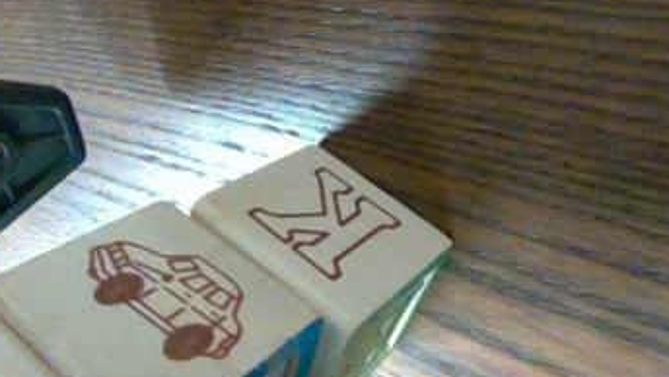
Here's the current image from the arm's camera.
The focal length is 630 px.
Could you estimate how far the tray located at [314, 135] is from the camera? I can't see the tray here.
Would you say the car block located at [170, 315] or the spot at pixel [199, 16] is farther from the camera? Farther: the spot at pixel [199, 16]
